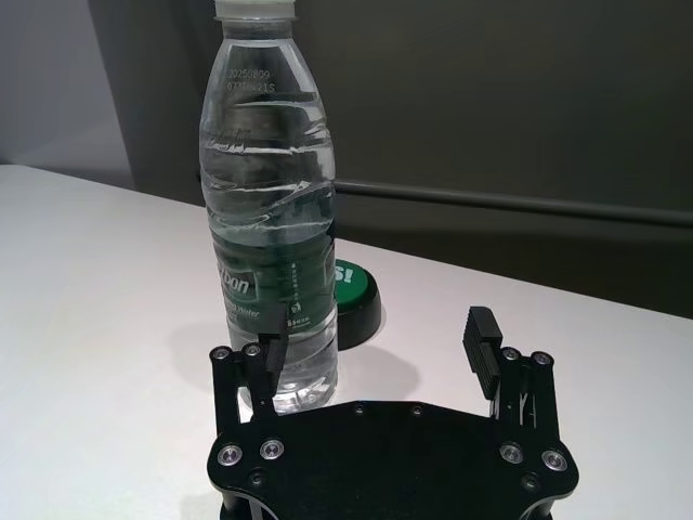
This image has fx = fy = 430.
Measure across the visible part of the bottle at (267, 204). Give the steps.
Real size ≈ 5.8 cm
Opposite edges: (207, 209), (333, 200)
Apparent size = √((333 − 207)² + (209 − 200)²) = 126 px
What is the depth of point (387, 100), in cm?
78.5
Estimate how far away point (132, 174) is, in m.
0.588
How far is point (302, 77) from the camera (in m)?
0.178
